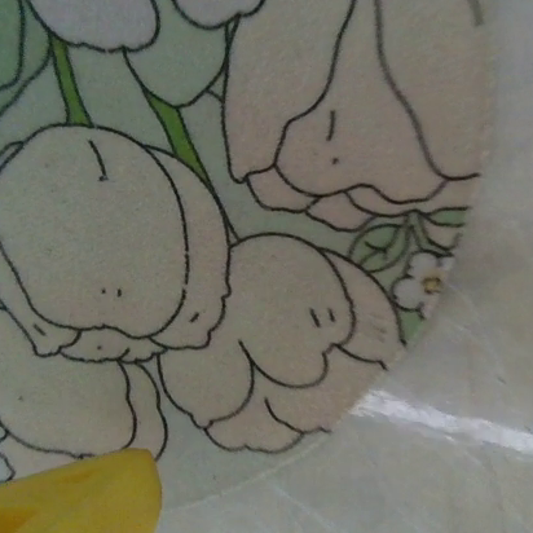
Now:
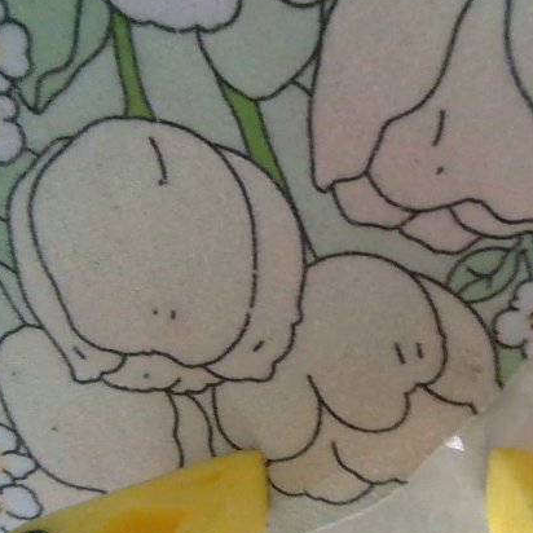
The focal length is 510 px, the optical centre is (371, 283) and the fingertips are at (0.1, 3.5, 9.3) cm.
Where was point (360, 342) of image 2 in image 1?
[280, 310]
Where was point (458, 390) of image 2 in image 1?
[368, 348]
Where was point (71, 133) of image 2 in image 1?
[22, 139]
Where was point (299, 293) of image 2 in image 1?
[226, 269]
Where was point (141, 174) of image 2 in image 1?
[84, 172]
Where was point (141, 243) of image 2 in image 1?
[88, 232]
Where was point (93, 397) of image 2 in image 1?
[54, 369]
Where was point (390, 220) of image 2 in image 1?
[297, 204]
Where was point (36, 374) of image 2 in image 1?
[2, 350]
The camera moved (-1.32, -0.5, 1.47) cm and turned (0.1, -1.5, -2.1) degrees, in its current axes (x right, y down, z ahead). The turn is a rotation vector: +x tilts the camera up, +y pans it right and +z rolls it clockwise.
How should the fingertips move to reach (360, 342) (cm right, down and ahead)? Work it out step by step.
Match in image 1: (280, 310)
Lens distortion: small
Without the rotation = (280, 310) rotated by (-0.1, 1.5, 2.1) degrees = (293, 308)
Parallax in x = 293 − 360 = -67 px
Pixels from centre = 293 − 371 = -78 px
Depth = (focal length × move right − pixels from centre × move ahead) / parallax = (510 × (-1.32) − (-78) × 1.47) / (-67) = (-673.2 − (-114.66)) / (-67) = -558.54 / (-67) = 8.3 cm
Right of the camera = (x − centre x) × depth / focal length = (360 − 371) × 8.3 / 510 = -0.2 cm
Down from the camera = (y − centre y) × depth / focal length = (342 − 283) × 8.3 / 510 = 1.0 cm
Offset = (right, down, depth) − fingertips = (-0.2, 1.0, 8.3) − (0.1, 3.5, 9.3) = (-0.3, -2.5, -1.0) cm
Is that point where the fingertips would close? no
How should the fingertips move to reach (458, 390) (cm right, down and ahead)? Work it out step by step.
Match in image 1: (368, 348)
Lens distortion: small
Without the rotation = (368, 348) rotated by (-0.1, 1.5, 2.1) degrees = (379, 349)
Parallax in x = 379 − 458 = -79 px
Pixels from centre = 379 − 371 = 8 px
Depth = (focal length × move right − pixels from centre × move ahead) / parallax = (510 × (-1.32) − 8 × 1.47) / (-79) = (-673.2 − 11.76) / (-79) = -684.96 / (-79) = 8.7 cm
Right of the camera = (x − centre x) × depth / focal length = (458 − 371) × 8.7 / 510 = 1.5 cm
Down from the camera = (y − centre y) × depth / focal length = (390 − 283) × 8.7 / 510 = 1.8 cm
Offset = (right, down, depth) − fingertips = (1.5, 1.8, 8.7) − (0.1, 3.5, 9.3) = (1.4, -1.7, -0.6) cm
Is that point where the fingertips would close? maybe
